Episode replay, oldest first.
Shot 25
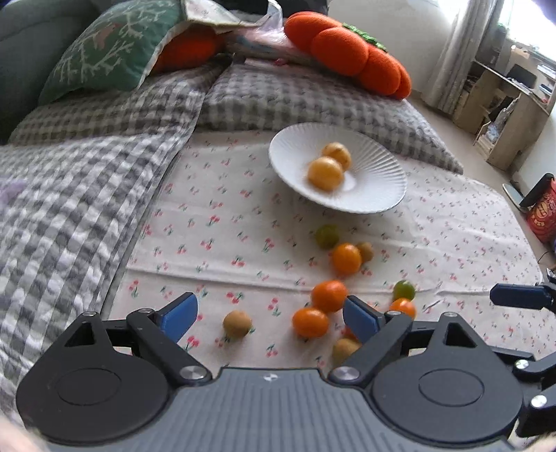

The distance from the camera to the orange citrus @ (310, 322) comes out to twenty-three centimetres.
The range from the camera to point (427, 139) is forty-six centimetres.
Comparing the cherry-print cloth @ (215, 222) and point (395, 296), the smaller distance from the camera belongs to point (395, 296).
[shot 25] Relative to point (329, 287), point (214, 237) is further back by six centimetres.
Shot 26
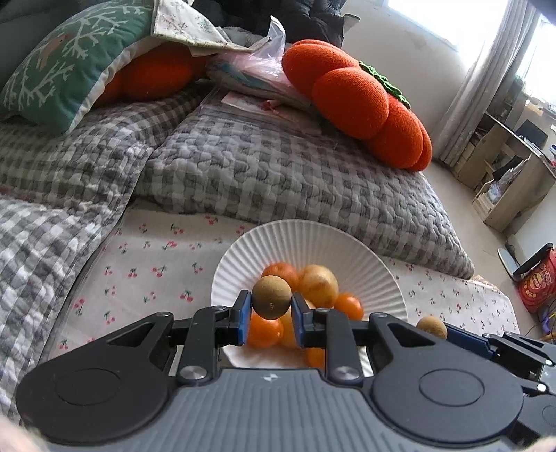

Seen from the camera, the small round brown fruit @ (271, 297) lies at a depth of fourteen centimetres.
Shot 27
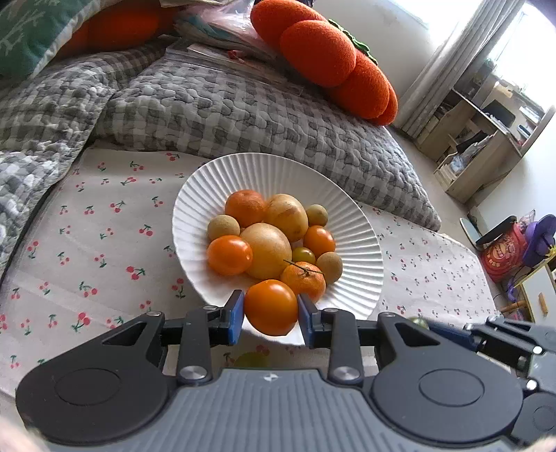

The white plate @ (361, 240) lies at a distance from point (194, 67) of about thirty-four centimetres.
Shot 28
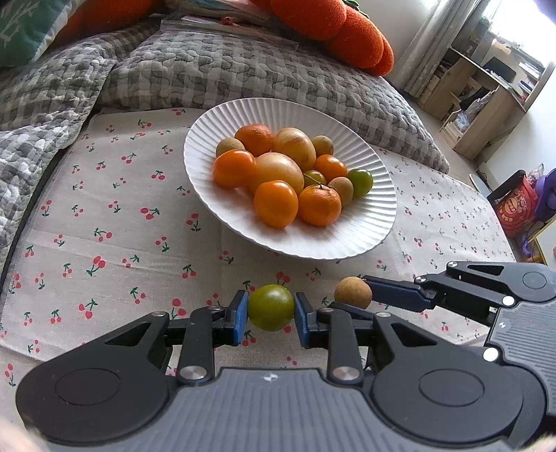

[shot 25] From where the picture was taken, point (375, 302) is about twenty-seven centimetres away.
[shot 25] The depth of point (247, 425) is four centimetres.
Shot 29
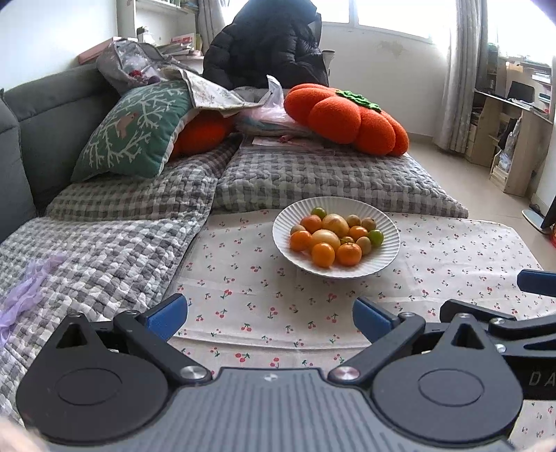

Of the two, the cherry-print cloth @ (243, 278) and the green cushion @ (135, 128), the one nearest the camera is the cherry-print cloth.
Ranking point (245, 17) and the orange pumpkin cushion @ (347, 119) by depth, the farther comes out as point (245, 17).
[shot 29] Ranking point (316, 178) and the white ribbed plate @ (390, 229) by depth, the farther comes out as point (316, 178).
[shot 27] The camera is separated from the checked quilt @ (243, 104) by thirty centimetres.
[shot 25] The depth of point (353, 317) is twelve centimetres.
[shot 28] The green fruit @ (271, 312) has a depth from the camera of fourteen centimetres.
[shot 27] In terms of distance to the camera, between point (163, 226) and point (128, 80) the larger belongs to point (128, 80).
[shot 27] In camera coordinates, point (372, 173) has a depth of thirty-six centimetres.
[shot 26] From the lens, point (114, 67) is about twenty-seven centimetres away.
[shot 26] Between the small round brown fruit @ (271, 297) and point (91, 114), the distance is forty-two centimetres.
